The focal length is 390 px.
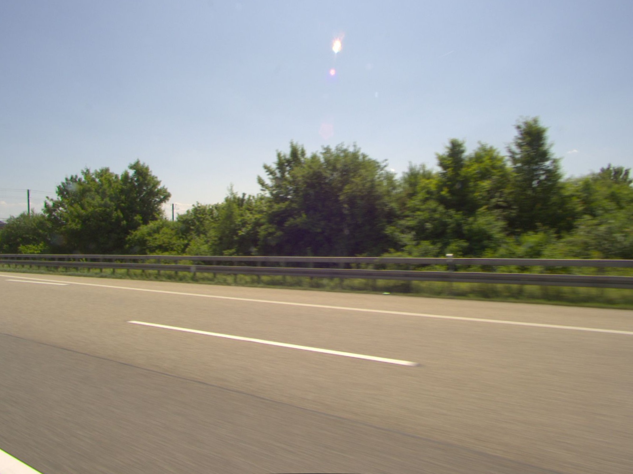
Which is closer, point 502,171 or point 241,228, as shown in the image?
point 502,171

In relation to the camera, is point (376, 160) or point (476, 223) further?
point (376, 160)

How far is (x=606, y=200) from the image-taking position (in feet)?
58.8

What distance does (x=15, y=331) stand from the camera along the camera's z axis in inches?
298

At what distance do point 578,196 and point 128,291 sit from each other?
62.7ft

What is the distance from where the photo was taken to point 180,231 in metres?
26.8

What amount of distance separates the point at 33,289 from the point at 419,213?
16.2 metres

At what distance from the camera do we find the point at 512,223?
1755 cm

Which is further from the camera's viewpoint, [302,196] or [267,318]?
[302,196]

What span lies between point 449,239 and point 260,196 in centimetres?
1347

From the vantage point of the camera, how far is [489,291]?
38.9 feet

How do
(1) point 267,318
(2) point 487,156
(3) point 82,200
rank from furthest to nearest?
(3) point 82,200, (2) point 487,156, (1) point 267,318

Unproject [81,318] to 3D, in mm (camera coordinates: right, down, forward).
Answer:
(-5234, 1750, 8573)

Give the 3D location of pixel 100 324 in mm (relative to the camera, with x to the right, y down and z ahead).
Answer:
(-4472, 1737, 7953)

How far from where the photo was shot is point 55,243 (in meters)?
31.9

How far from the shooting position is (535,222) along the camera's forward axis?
61.5 ft

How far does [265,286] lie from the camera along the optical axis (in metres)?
15.6

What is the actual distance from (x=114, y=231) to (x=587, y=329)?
101 ft

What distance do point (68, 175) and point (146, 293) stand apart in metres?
25.3

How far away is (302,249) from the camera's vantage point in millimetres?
19250

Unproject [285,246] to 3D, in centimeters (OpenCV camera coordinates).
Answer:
(-159, 45, 1964)

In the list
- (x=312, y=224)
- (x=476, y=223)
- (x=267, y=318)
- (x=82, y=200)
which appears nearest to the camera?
(x=267, y=318)

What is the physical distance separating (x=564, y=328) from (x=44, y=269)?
28737 millimetres
